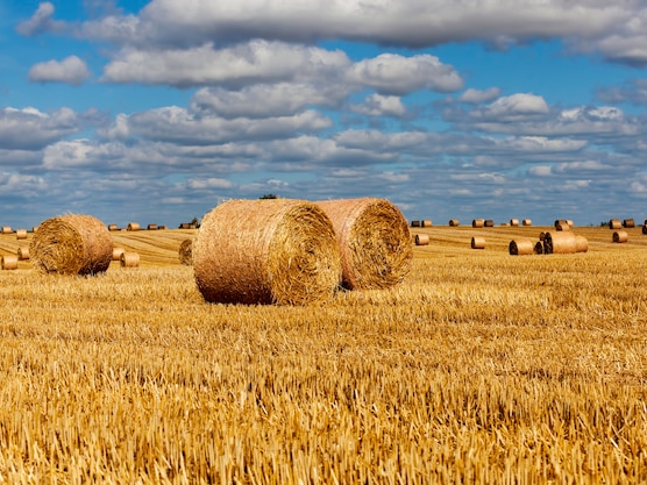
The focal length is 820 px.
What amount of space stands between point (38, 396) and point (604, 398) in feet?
14.0

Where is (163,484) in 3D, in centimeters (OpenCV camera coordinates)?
(-79, 120, 406)

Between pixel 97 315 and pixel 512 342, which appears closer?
pixel 512 342

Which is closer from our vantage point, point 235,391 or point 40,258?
point 235,391

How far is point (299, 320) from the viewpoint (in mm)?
11502

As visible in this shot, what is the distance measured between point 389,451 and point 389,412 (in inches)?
48.4

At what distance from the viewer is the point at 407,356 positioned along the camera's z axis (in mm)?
8378

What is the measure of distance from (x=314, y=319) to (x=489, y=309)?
8.87 feet

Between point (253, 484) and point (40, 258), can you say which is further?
point (40, 258)

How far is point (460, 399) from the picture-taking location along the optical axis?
5.99 meters

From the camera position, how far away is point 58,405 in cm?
595

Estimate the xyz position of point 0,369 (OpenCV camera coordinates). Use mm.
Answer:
(-3127, 1229, 7928)

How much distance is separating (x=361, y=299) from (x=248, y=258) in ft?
7.22

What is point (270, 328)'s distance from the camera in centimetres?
1086

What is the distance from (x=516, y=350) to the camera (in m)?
8.70

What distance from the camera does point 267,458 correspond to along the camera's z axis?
4.31 meters

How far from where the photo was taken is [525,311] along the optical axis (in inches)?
483

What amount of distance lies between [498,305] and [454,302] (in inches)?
33.5

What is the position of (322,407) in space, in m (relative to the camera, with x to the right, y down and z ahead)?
(0.00, 1.14, 5.62)

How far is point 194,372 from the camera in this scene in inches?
283

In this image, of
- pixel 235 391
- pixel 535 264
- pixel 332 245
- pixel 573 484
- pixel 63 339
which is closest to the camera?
pixel 573 484

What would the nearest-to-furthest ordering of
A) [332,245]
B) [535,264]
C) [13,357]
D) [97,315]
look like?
1. [13,357]
2. [97,315]
3. [332,245]
4. [535,264]

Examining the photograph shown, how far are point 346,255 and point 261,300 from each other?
2.49 metres
